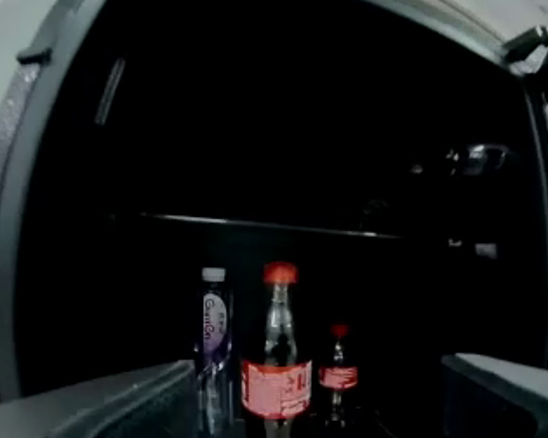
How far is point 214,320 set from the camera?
33.4 centimetres

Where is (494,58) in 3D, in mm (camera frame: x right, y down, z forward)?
(175, -140, 152)

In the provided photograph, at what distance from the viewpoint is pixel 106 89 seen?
14.3 centimetres

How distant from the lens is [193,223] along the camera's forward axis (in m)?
0.198

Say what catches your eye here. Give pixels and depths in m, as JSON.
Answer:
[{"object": "purple-labelled bottle", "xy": [216, 341], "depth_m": 0.332}, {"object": "tall soda bottle", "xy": [277, 379], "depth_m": 0.187}, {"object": "smaller soda bottle", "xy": [338, 386], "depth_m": 0.315}]

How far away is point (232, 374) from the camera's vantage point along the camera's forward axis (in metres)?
0.348

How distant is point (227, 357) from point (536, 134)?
0.433 m

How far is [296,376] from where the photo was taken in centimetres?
19.0

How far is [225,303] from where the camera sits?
345mm

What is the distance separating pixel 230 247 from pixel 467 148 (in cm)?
33.5

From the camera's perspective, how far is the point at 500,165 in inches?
6.78

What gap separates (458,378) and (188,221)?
0.187m

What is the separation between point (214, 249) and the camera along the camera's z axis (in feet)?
1.292

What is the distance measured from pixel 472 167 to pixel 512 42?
0.431ft

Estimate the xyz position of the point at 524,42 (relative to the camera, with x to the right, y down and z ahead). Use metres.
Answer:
(0.212, -0.167, 0.145)
